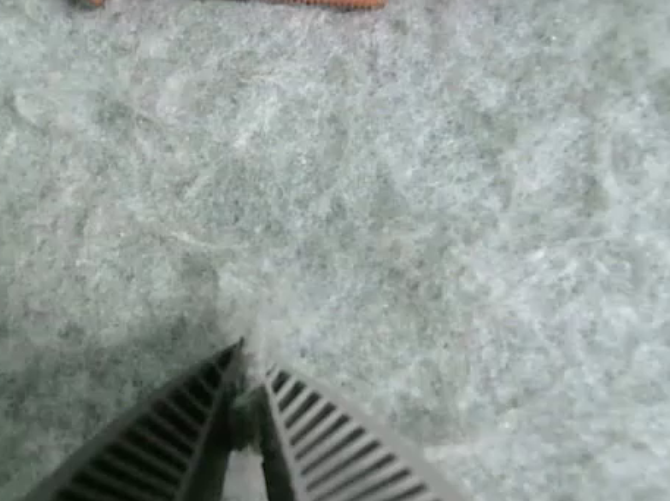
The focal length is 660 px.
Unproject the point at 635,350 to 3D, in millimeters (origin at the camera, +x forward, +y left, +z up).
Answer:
(129, -56, -19)

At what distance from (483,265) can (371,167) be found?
0.097 feet

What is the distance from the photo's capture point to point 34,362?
0.136 metres

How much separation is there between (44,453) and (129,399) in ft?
0.070

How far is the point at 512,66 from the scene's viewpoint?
5.38 inches

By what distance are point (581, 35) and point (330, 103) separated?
51mm

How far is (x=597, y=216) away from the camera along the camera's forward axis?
0.434 ft

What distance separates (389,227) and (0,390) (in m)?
0.089

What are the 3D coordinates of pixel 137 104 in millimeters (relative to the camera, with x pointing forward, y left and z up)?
(141, 43, 32)

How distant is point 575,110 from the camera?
135 mm

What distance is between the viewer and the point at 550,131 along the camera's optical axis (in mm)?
135

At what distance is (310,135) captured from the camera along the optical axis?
13.8cm

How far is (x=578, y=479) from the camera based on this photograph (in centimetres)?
12.7

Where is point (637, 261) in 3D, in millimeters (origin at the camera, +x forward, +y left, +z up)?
(131, -57, -2)

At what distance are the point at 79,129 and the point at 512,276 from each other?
3.76 inches

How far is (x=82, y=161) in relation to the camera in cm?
14.0

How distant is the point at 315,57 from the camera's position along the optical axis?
139 millimetres

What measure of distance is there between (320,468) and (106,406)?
62mm
